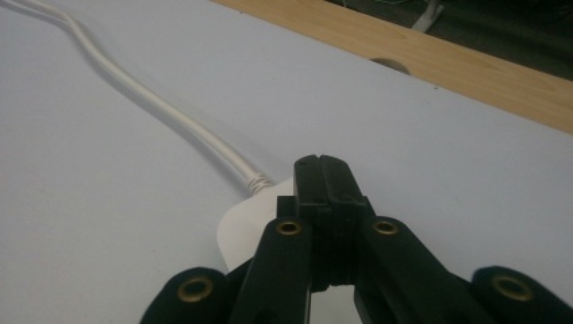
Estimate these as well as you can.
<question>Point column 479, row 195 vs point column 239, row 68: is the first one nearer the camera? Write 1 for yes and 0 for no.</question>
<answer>1</answer>
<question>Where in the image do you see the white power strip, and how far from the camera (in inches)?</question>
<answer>column 246, row 228, 5.5 inches</answer>
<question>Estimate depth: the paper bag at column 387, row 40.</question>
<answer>Not in the image.</answer>
